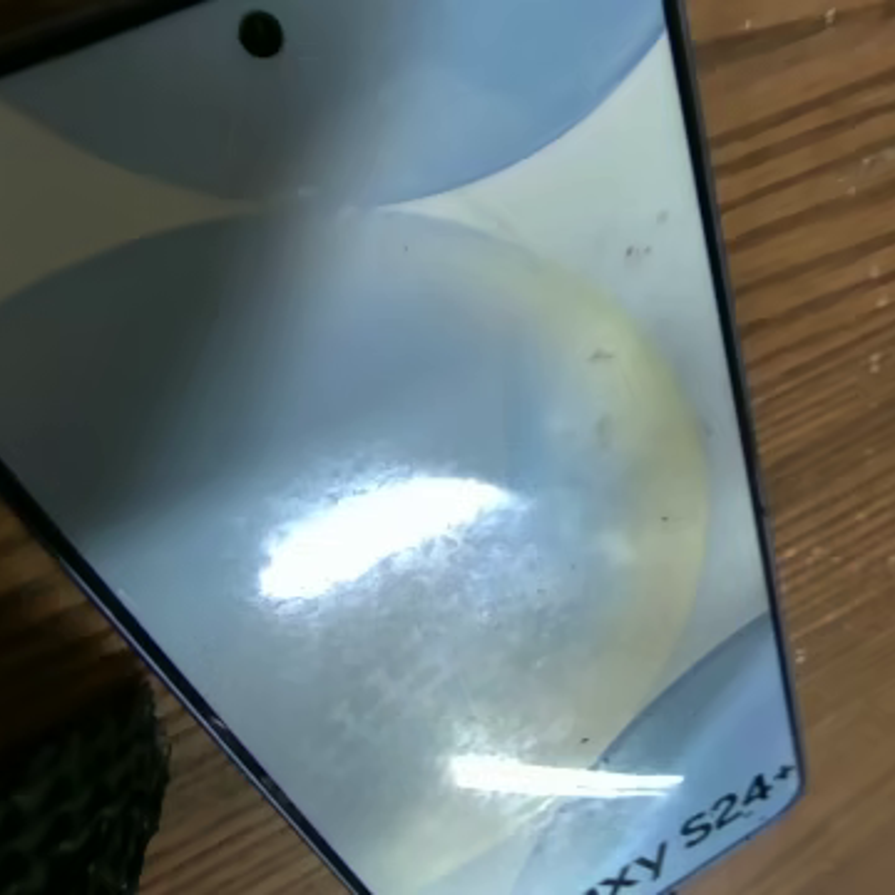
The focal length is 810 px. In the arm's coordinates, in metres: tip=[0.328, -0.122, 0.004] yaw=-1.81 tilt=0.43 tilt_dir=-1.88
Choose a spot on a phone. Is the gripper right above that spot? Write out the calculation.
Phone: at (269, 257)
Where the gripper would land: (484, 653)
Gap right in the image: about -0.021 m
Gap up in the image: about 0.055 m
Image right, in the arm's axes = (cos(yaw), sin(yaw)) = (cos(-1.81), sin(-1.81)) = (-0.237, -0.972)
Image up, in the arm's axes = (-sin(yaw), cos(yaw)) = (0.972, -0.237)
Move = gap right * image right + gap up * image up = -0.021 * (-0.237, -0.972) + 0.055 * (0.972, -0.237) = (0.058, 0.007) m
Target = tip + move = (0.328, -0.122) + (0.058, 0.007) = (0.386, -0.115) m
Distance to move = sqrt(0.058^2 + 0.007^2) = 0.058 m
Lined up (within 0.02 m)? 0.058 >= 0.02, so no
